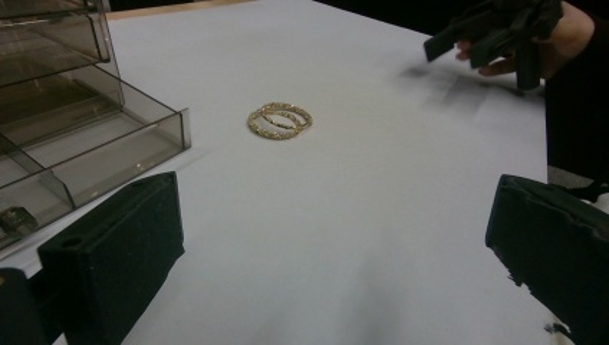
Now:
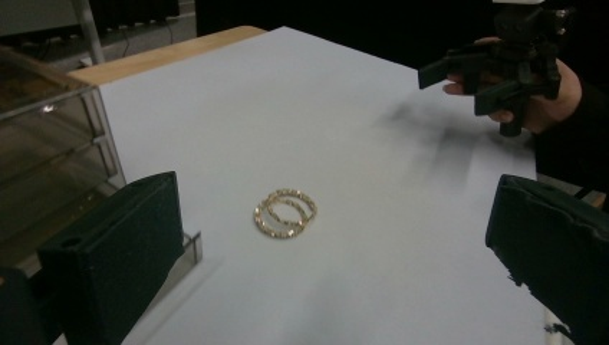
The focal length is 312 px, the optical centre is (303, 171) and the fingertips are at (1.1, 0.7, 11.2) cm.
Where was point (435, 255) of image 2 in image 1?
[435, 165]
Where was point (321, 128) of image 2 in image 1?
[322, 66]
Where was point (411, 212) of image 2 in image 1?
[412, 132]
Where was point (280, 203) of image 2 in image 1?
[275, 114]
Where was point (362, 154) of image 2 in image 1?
[363, 87]
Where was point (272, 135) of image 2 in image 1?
[271, 66]
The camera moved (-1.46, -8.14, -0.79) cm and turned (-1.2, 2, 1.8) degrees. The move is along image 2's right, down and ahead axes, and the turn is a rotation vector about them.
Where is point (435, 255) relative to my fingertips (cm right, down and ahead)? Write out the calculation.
Match in image 1: (435, 165)
Lens distortion: small
With the camera's turn undone = (435, 165) rotated by (1.2, -2, -1.8) degrees = (422, 155)
Disparity in y = 155 - 255 = -100 px
Pixels from centre = 155 - 171 = -16 px
Depth = (focal length × move down - pixels from centre × move ahead) / disparity = (312 × (-8.14) - (-16) × (-0.79)) / (-100) = (-2539.68 - 12.64) / (-100) = -2552.32 / (-100) = 25.5 cm
Right of the camera = (x - centre x) × depth / focal length = (435 - 303) × 25.5 / 312 = 10.8 cm
Down from the camera = (y - centre y) × depth / focal length = (255 - 171) × 25.5 / 312 = 6.9 cm
Offset = (right, down, depth) - fingertips = (10.8, 6.9, 25.5) - (1.1, 0.7, 11.2) = (9.7, 6.2, 14.3) cm
Between the fingers? no
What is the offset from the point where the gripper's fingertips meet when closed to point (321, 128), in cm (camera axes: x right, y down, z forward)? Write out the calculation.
Match in image 1: (322, 66)
Lens distortion: small
With the camera's turn undone = (322, 66) rotated by (1.2, -2, -1.8) degrees = (308, 58)
Disparity in y = 58 - 128 = -70 px
Pixels from centre = 58 - 171 = -113 px
Depth = (focal length × move down - pixels from centre × move ahead) / disparity = (312 × (-8.14) - (-113) × (-0.79)) / (-70) = (-2539.68 - 89.27) / (-70) = -2628.95 / (-70) = 37.6 cm
Right of the camera = (x - centre x) × depth / focal length = (321 - 303) × 37.6 / 312 = 2.2 cm
Down from the camera = (y - centre y) × depth / focal length = (128 - 171) × 37.6 / 312 = -5.2 cm
Offset = (right, down, depth) - fingertips = (2.2, -5.2, 37.6) - (1.1, 0.7, 11.2) = (1.1, -5.9, 26.4) cm
Between the fingers? no
